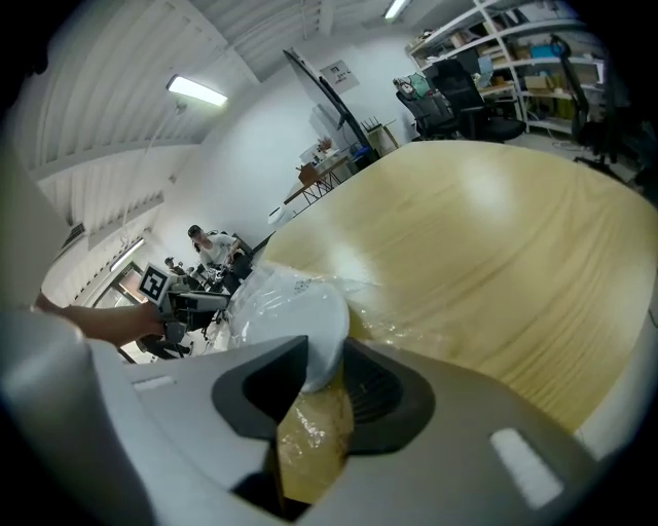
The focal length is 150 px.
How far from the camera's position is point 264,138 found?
7.879ft

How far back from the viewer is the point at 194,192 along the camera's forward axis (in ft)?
9.08

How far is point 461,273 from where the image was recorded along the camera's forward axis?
103mm

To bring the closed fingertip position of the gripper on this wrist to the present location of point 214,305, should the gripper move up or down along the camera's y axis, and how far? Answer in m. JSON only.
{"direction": "down", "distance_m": 0.038}

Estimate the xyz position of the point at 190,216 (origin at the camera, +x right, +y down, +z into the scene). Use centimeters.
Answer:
(-341.4, -111.4, 303.4)

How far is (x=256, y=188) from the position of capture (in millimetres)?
2929

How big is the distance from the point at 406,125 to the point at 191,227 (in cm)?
405.2

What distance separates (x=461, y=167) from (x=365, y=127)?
3.15m

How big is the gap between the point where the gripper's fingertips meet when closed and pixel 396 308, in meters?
0.07

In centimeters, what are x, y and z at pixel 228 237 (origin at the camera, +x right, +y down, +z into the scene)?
(-131.6, -30.7, 184.3)

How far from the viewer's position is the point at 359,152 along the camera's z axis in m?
1.45

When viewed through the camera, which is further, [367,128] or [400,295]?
[367,128]

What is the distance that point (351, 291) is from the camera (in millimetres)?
163

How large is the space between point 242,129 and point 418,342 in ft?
12.48

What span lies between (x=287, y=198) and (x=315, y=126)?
2.23 meters

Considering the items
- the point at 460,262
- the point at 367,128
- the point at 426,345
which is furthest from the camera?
the point at 367,128

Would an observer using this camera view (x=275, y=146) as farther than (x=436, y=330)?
Yes

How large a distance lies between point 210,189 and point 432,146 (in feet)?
13.24

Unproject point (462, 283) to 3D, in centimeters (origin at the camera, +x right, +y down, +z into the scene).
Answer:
(10.4, 1.7, 9.8)

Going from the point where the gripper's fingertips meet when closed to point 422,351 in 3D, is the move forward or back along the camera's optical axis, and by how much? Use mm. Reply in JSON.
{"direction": "back", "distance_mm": 19}

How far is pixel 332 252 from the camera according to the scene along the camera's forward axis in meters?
0.24

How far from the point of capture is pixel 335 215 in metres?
0.34

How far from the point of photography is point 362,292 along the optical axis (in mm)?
154

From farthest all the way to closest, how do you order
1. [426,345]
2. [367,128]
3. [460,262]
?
1. [367,128]
2. [460,262]
3. [426,345]

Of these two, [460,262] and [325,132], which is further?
[325,132]

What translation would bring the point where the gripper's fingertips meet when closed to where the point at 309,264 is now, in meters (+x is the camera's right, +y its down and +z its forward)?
(-0.023, -0.047, 0.148)

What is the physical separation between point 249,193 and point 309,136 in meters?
1.71
